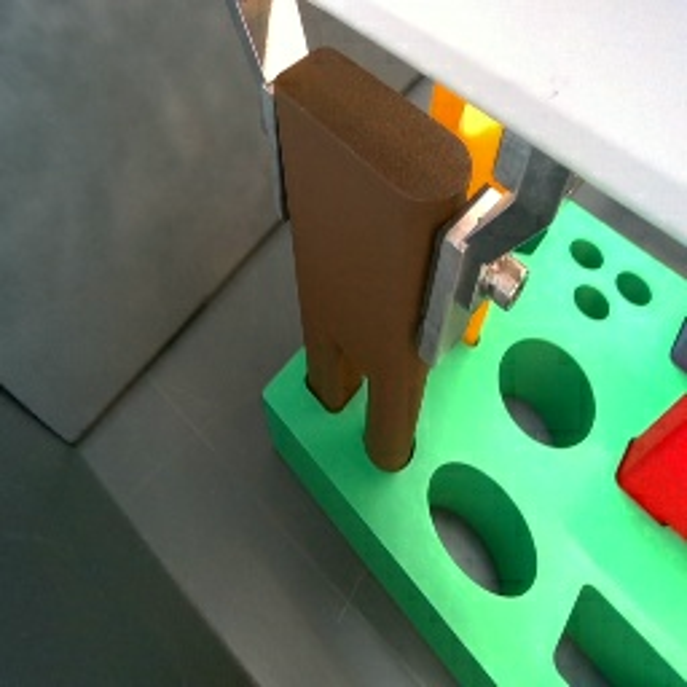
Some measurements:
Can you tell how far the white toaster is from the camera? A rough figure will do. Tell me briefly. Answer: I can't see the white toaster here.
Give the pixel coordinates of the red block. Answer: column 656, row 460
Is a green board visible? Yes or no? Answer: yes
